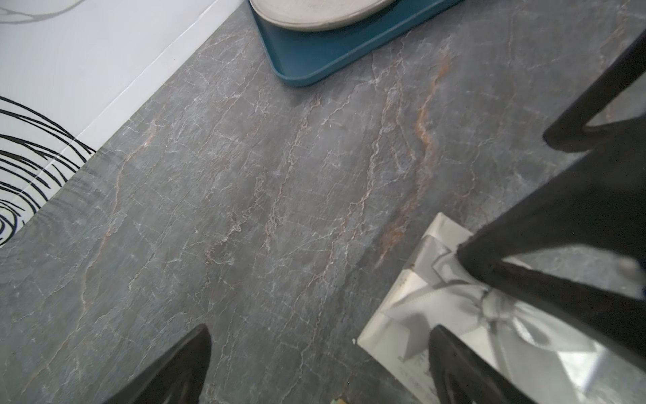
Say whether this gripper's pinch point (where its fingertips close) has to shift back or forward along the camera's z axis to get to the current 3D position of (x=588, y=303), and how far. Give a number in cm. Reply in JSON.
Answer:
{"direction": "back", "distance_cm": 2.8}

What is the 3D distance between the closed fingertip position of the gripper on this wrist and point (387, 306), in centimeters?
3.3

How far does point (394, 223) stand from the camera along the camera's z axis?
0.156 m

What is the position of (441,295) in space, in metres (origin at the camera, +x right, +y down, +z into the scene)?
(0.054, 0.039, 0.102)

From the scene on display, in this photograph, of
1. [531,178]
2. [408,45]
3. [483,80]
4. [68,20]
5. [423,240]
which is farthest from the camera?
[68,20]

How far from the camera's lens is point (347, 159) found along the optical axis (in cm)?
18.1

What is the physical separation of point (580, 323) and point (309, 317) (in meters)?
0.126

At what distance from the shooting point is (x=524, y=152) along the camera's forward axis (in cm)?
14.7

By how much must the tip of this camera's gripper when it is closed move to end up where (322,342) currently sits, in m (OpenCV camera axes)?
(0.001, 0.032, 0.049)

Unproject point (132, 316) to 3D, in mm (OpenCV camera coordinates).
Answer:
(-157, 88, 188)

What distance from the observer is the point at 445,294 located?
101 millimetres

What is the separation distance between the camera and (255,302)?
0.539ft

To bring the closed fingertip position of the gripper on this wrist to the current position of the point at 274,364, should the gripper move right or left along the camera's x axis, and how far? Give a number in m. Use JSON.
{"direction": "left", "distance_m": 0.031}

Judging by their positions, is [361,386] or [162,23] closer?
[361,386]

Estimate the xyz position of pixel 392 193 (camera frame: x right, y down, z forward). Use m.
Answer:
(0.051, -0.007, 0.163)

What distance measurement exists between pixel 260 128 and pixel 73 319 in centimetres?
23.4

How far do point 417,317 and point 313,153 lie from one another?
0.444 ft

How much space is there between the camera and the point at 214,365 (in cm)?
15.8

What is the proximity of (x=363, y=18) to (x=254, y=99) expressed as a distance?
12.7 centimetres

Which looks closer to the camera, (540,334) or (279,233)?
(540,334)

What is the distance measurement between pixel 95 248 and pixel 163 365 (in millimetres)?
235

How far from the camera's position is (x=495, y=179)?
0.147 metres

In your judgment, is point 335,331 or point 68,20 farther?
point 68,20

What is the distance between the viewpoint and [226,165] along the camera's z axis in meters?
0.213

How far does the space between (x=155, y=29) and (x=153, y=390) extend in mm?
371

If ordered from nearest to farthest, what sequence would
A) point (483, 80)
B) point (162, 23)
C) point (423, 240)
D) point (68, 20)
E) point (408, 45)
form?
point (423, 240) < point (483, 80) < point (408, 45) < point (68, 20) < point (162, 23)

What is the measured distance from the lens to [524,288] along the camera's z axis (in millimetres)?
81
